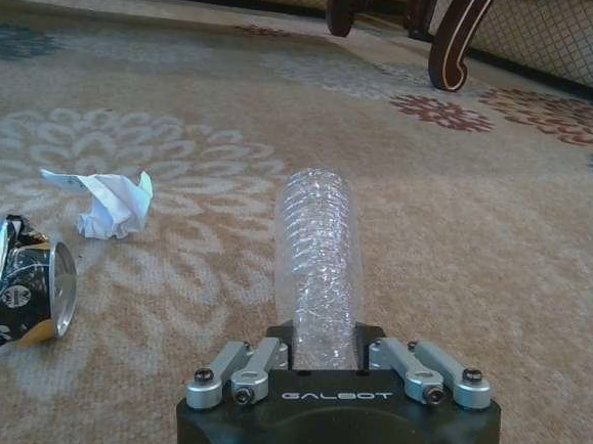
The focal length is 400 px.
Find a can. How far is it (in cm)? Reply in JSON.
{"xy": [28, 282], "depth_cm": 20.1}
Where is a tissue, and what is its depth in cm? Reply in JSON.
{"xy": [113, 202], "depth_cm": 30.4}
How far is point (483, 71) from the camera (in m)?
1.353
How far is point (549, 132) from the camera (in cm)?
80.8
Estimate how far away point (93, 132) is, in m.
0.478
